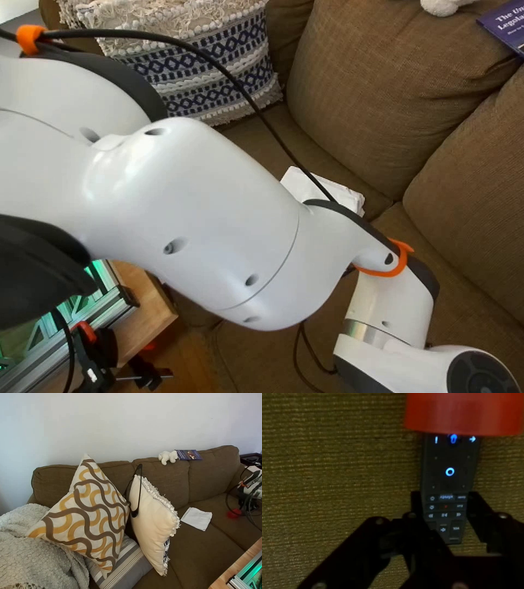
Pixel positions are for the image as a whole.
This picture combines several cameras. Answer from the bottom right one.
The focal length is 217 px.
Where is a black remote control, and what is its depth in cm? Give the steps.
Position in the image: (449, 462)
Opposite edges: (420, 486), (469, 491)
Size in the image = sqrt((469 - 420)**2 + (491 - 486)**2) = 49 px
True size ~ 3.9 cm
Depth = focal length * true size / size in the image = 217 * 3.9 / 49 = 17.3 cm
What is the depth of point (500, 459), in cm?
19.1
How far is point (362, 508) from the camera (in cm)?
20.1
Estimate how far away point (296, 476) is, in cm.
18.5
